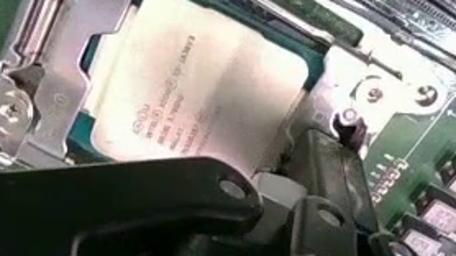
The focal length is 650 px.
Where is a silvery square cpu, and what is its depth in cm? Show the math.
Position in the image: (196, 86)
Opposite edges: (97, 56), (278, 132)
Apparent size = √((278 − 97)² + (132 − 56)²) = 196 px
Actual size ≈ 4.4 cm
Distance = focal length × actual size / apparent size = 650 × 4.4 / 196 = 14.6 cm
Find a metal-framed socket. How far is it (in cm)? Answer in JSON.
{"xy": [48, 20], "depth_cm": 14.0}
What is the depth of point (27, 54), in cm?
14.4
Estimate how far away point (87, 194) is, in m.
0.096
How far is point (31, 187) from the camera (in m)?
0.092
